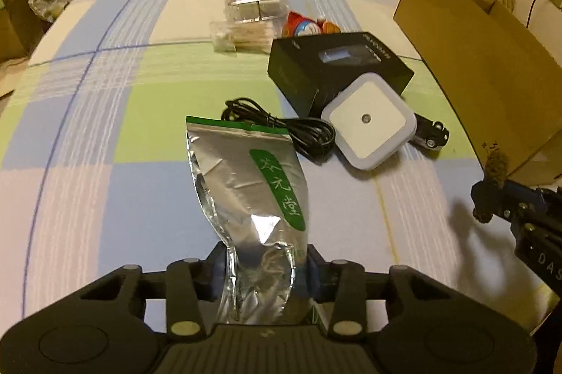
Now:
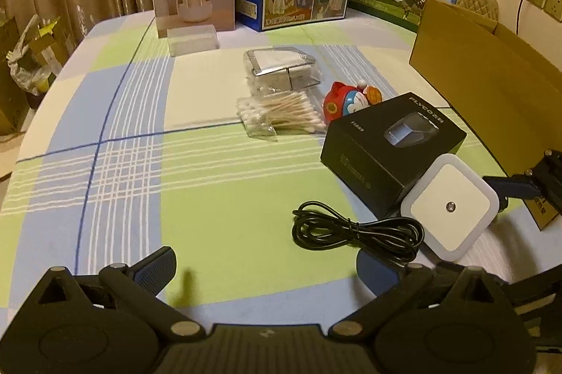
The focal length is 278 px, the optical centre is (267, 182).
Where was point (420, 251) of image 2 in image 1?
[334, 155]
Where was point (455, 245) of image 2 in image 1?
[366, 153]
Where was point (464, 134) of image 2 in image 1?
[411, 72]
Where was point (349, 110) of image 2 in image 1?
[298, 34]
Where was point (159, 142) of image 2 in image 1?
[142, 51]
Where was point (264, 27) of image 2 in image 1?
out of view
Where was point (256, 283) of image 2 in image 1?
[184, 152]
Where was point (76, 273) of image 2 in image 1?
[57, 140]
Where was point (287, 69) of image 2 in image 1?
[258, 1]
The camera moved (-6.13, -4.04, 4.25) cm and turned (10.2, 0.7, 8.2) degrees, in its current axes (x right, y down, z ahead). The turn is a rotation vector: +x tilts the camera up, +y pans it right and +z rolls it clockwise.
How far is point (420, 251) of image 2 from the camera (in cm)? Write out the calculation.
In image 1: (334, 155)
Lens distortion: too large to triangulate
Depth ≈ 18.3 cm
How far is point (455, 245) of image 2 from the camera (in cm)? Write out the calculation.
In image 1: (366, 153)
Lens distortion: too large to triangulate
Depth ≈ 15.8 cm
